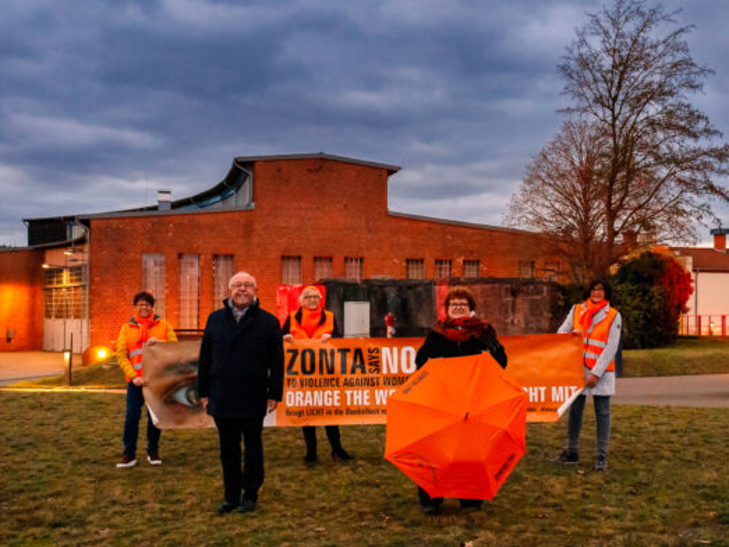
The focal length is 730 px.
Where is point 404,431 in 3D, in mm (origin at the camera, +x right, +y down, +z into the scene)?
(299, 1173, 5418)

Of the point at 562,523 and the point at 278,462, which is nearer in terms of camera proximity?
the point at 562,523

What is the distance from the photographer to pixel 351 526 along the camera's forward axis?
568 cm

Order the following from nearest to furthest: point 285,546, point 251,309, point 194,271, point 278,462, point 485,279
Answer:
point 285,546 < point 251,309 < point 278,462 < point 485,279 < point 194,271

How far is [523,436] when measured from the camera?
561cm

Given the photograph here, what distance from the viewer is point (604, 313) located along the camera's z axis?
769 centimetres

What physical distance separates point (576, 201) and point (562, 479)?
26.0 m

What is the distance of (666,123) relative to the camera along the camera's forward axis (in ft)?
102

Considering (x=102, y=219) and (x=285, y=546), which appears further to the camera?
(x=102, y=219)

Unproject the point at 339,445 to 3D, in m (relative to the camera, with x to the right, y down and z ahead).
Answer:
(-0.29, 1.95, 8.28)

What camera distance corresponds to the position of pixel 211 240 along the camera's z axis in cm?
3019

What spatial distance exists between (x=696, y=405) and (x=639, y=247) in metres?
20.3

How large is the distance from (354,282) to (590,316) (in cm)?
1734

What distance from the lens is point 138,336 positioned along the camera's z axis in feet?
26.4

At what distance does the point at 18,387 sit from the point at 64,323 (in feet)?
51.3

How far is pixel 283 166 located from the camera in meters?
31.1

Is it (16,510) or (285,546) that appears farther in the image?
(16,510)

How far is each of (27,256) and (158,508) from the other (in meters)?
36.5

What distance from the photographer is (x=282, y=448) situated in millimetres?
8886

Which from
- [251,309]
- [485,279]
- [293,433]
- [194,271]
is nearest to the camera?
[251,309]

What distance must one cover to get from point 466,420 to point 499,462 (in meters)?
0.46

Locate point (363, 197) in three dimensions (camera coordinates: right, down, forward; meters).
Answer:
(-0.07, -3.36, 32.32)

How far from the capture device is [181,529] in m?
5.66
